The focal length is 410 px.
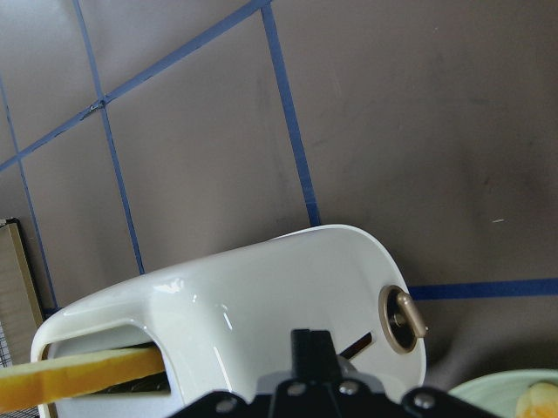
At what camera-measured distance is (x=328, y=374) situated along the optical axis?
12.3cm

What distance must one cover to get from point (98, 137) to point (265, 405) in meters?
0.44

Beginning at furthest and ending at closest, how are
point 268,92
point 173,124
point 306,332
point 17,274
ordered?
point 17,274 → point 173,124 → point 268,92 → point 306,332

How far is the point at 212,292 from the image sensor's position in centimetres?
17.3

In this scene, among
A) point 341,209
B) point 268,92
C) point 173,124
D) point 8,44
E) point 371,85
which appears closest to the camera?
point 371,85

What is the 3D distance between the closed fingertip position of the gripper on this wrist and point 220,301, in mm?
43

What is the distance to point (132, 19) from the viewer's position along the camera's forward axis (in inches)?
16.04

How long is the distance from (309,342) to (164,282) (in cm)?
7.4

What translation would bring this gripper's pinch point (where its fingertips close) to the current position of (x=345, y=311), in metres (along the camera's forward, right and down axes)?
(0.052, 0.022, -0.004)

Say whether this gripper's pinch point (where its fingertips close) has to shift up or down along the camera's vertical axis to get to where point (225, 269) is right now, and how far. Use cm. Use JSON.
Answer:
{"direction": "up", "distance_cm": 3.0}

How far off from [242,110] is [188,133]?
0.07m

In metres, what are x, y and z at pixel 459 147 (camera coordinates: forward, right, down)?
(0.248, 0.110, -0.038)

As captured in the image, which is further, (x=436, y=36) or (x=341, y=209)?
(x=341, y=209)

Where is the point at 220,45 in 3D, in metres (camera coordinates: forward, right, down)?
(0.346, -0.052, -0.140)

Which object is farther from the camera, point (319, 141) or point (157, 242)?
point (157, 242)

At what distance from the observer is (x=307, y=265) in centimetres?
21.7

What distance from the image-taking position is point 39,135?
557mm

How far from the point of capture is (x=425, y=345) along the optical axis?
279mm

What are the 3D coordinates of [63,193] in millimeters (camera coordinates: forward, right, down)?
(544, -292, -21)

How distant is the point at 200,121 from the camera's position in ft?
1.22

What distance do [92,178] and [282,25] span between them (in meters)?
0.32

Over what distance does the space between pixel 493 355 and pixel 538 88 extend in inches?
6.40

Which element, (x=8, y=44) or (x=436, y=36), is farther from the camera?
(x=8, y=44)

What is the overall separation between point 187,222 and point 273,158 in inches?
4.99

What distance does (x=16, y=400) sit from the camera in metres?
0.16

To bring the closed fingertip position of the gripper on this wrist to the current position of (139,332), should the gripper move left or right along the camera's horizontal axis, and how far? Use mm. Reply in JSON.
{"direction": "left", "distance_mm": 81}

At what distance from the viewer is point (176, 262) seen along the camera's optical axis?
0.43 metres
